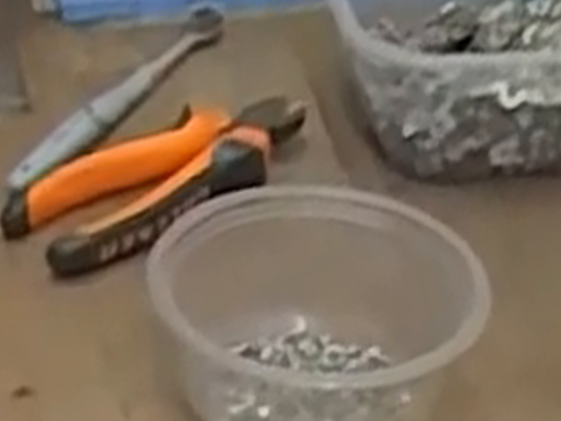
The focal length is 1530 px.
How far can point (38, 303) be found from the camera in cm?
61.2

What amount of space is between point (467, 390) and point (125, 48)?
0.929ft

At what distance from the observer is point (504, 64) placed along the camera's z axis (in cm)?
65.1

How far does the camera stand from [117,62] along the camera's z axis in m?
0.759

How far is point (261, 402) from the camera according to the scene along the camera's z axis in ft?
1.778

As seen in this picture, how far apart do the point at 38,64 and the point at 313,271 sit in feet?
0.665

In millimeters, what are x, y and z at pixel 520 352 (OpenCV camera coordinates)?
(95, 56, 606)

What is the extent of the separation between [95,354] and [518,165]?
0.719 feet

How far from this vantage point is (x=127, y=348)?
22.89 inches

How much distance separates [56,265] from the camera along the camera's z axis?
24.56 inches

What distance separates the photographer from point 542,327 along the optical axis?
2.031 ft

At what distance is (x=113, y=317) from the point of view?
59.4cm

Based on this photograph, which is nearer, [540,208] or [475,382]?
[475,382]

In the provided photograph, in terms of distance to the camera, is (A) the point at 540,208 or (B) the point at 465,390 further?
(A) the point at 540,208

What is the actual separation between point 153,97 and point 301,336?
204mm

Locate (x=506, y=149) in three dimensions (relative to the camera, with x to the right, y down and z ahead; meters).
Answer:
(0.100, -0.027, 0.681)

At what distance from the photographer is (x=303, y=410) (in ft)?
1.774

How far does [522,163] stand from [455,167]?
30mm

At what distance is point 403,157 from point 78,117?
14.9 cm

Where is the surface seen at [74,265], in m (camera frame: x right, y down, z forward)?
(-0.084, 0.023, 0.624)
